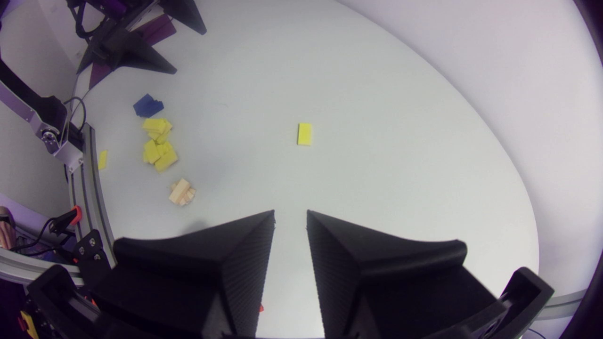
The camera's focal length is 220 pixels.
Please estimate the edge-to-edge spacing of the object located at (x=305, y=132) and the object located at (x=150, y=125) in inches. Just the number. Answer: 9.1
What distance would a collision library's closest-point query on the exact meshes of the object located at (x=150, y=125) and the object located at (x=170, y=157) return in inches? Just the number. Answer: 1.2
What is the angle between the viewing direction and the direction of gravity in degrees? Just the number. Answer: 23
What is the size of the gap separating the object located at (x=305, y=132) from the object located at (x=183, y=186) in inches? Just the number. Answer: 7.3
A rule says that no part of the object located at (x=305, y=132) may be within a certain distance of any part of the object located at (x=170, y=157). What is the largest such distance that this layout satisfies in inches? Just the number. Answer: 8.1
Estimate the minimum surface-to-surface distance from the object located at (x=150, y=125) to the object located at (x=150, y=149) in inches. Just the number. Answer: 0.6
